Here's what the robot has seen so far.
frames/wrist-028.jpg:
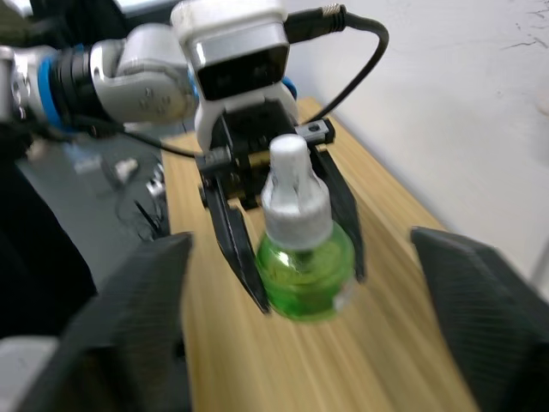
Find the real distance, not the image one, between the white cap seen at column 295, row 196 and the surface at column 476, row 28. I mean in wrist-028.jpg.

30 cm

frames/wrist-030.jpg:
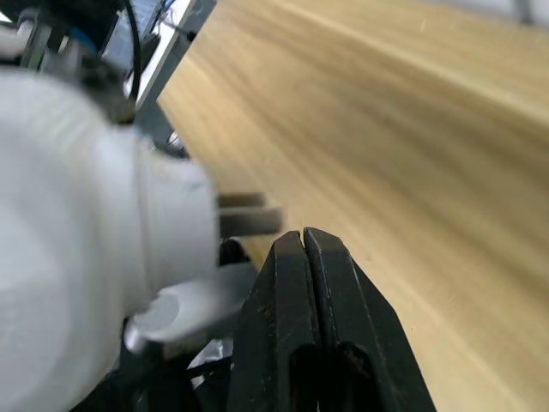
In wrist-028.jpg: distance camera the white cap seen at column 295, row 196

12 cm

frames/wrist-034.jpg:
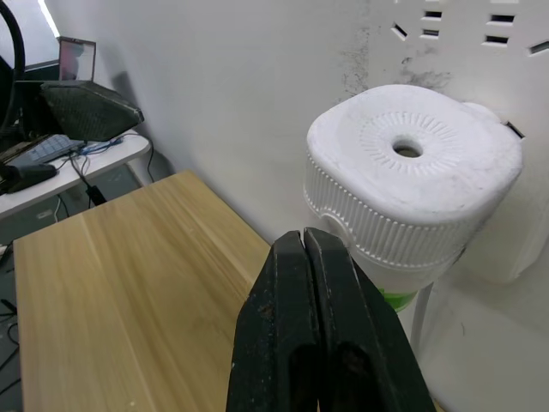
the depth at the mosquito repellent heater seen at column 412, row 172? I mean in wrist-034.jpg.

9 cm

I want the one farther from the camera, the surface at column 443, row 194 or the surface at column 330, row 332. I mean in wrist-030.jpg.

The surface at column 443, row 194

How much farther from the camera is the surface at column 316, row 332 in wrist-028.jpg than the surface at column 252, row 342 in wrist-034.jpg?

25 cm

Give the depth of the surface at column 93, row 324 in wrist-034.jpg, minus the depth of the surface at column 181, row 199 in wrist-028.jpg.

-10 cm

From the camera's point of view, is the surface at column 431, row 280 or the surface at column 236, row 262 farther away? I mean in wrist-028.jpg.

The surface at column 236, row 262

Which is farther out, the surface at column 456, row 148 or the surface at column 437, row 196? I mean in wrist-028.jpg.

The surface at column 437, row 196

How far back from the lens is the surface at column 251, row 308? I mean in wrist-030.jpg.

7 cm

